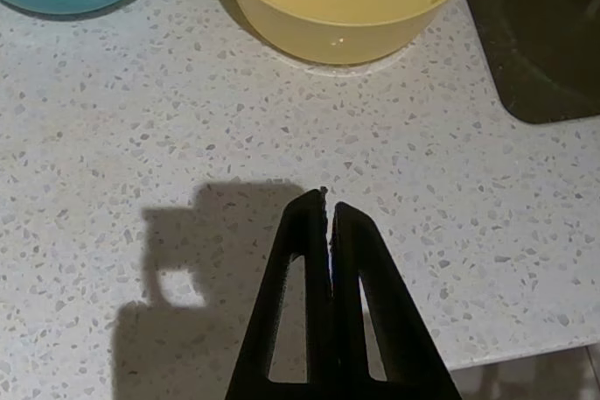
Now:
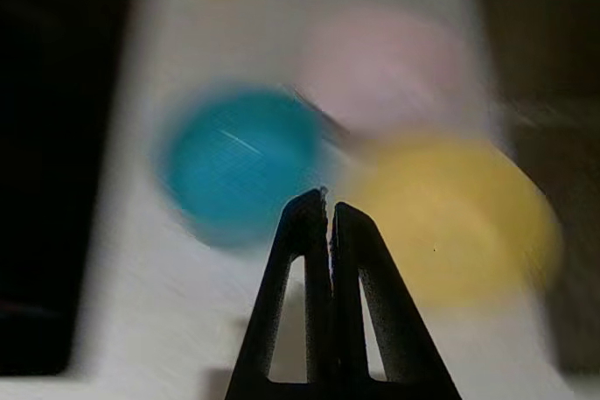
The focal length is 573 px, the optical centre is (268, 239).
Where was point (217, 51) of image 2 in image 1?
out of view
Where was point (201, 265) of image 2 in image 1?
[28, 44]
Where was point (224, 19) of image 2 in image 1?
out of view
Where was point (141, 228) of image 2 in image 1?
out of view
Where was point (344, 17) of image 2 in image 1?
out of view
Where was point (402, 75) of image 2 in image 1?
out of view
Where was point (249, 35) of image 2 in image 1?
out of view
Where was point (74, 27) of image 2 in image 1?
out of view
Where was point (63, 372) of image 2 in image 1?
out of view
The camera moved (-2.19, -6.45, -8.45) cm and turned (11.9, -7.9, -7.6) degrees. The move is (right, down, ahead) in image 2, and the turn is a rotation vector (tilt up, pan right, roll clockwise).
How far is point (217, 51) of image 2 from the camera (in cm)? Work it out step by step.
Match in image 1: out of view, so can't triangulate
Estimated depth ≈ 47.6 cm
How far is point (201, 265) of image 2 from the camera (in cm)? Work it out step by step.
Match in image 1: (28, 44)
Lens distortion: small
Corrected for the turn = (28, 44) rotated by (-11.9, 7.9, 7.6) degrees = (143, 153)
Disparity in y = 153 - 265 = -112 px
Pixels from centre = 153 - 239 = -86 px
Depth = (focal length · move down - pixels from centre · move ahead) / disparity = (573 · (-6.45) - (-86) · (-8.45)) / (-112) = (-3695.85 - 726.7) / (-112) = -4422.55 / (-112) = 39.5 cm
